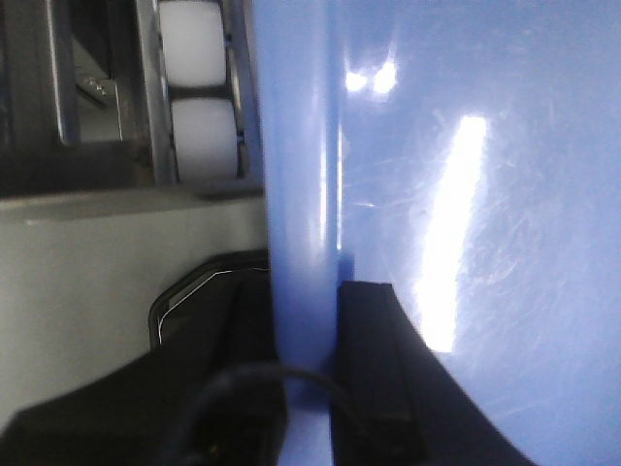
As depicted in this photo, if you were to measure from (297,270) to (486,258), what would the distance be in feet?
0.316

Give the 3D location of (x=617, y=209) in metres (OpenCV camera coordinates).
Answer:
(0.115, -0.001, 0.174)

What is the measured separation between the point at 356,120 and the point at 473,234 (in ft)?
0.184

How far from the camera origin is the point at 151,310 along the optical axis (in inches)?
29.28

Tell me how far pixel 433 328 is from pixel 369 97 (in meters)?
0.083

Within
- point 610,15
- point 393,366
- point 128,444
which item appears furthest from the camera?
point 610,15

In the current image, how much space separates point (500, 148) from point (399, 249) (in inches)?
1.87

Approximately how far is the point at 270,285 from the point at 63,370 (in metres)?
0.982

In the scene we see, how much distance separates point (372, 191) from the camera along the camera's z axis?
152 mm

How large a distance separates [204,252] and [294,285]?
86.8 centimetres

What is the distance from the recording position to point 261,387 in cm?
7.8

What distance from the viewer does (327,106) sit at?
8.8 cm

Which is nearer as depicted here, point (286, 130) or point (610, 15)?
point (286, 130)

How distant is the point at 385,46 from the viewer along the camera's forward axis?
0.146 meters

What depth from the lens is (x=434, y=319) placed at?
16.8cm

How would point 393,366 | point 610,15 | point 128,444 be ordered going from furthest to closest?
point 610,15, point 393,366, point 128,444

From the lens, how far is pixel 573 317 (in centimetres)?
17.8

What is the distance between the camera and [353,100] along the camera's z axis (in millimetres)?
149

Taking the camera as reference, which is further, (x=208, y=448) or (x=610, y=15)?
(x=610, y=15)

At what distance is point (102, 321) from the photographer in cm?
92.9

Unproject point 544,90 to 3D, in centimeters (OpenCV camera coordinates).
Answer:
(8.1, -4.0, 15.9)

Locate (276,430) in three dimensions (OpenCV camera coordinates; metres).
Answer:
(-0.004, 0.034, 0.076)
